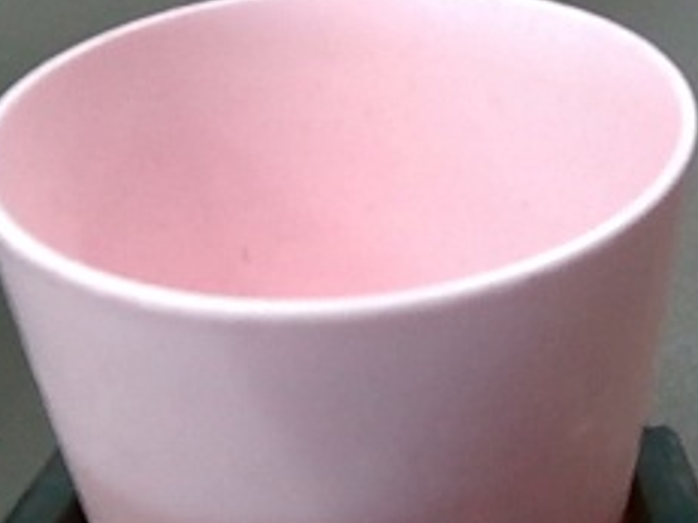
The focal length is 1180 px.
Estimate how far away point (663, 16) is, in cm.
38.5
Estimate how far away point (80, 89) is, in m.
0.135
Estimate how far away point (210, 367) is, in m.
0.094
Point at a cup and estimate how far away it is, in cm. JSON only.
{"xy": [330, 243], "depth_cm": 16.2}
